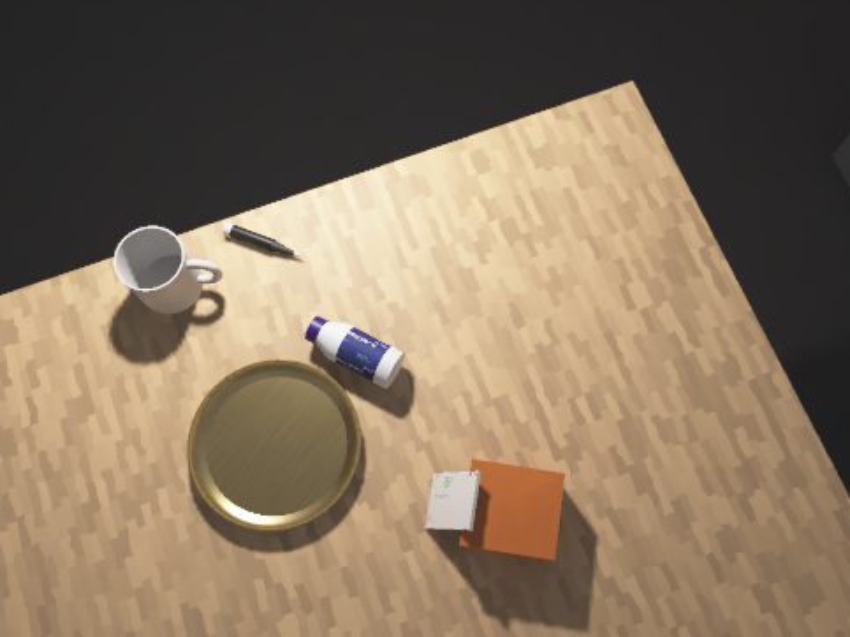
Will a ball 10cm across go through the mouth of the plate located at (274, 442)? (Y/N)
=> Y
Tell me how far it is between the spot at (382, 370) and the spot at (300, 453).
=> 13cm
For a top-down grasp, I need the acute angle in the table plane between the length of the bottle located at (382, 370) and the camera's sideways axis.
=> 28°
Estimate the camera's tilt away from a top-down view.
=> 19°
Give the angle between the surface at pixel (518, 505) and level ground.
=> 0°
